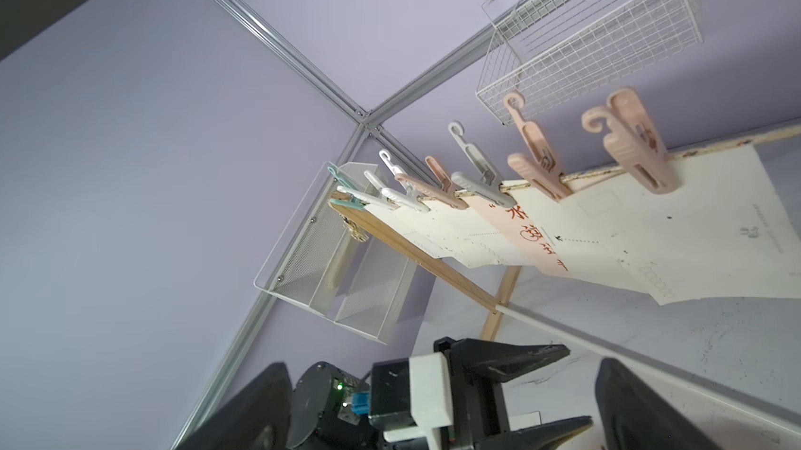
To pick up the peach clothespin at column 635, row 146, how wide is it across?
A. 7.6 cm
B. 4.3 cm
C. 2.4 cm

C.

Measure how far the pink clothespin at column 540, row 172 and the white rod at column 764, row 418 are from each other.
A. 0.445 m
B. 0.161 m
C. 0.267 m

A.

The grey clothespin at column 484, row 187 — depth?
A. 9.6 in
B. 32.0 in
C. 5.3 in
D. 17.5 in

A.

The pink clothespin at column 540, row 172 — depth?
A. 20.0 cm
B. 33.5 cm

A.

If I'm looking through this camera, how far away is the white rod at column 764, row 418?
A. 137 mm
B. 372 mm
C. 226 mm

B.

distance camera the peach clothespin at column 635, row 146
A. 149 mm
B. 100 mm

A.

